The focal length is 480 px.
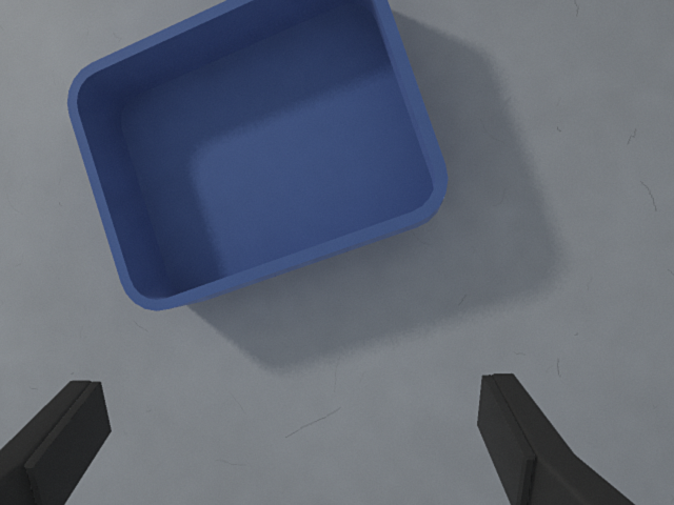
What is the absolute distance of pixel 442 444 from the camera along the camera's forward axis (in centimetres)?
24.3

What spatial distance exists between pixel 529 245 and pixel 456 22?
0.118m

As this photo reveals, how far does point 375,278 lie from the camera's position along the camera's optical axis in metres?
0.249

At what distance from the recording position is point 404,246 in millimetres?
246

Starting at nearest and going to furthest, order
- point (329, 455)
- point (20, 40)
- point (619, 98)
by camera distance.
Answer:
1. point (619, 98)
2. point (329, 455)
3. point (20, 40)

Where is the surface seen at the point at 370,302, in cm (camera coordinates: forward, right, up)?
(25.0, 1.7, -2.6)

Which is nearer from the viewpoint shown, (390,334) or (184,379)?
(390,334)

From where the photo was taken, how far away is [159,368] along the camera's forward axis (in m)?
0.271

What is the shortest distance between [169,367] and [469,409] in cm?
16.5

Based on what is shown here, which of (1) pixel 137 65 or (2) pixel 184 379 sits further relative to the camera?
(2) pixel 184 379

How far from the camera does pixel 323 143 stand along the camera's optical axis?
9.87 inches

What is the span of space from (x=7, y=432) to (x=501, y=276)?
0.303 metres

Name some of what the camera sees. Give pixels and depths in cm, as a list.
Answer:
- tray [254,145]: 25.8 cm

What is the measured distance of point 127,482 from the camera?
27.5cm

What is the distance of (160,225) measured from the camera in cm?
26.8

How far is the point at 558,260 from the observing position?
233mm

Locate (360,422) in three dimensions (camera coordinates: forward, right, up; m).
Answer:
(0.251, 0.012, -0.089)
